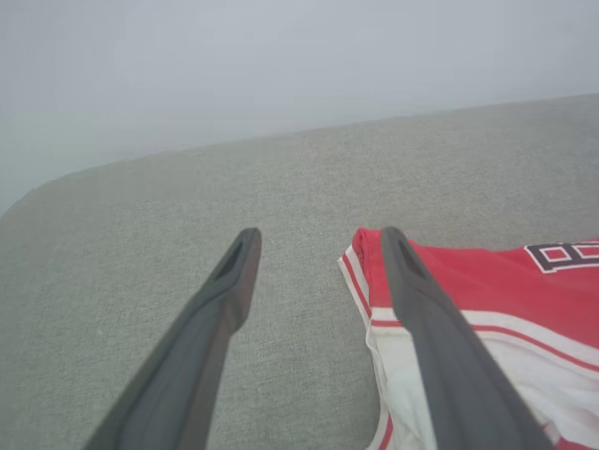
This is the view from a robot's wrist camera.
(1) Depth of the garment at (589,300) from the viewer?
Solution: 195 mm
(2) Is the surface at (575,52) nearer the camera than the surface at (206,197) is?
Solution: nope
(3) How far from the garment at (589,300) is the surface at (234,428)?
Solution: 257 mm
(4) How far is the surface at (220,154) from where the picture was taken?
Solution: 411 mm
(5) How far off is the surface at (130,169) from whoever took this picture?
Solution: 415 mm
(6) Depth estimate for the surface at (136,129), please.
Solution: 570 mm
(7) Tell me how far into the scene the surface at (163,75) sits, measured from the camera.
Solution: 509 mm
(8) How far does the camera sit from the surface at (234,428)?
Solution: 191 mm
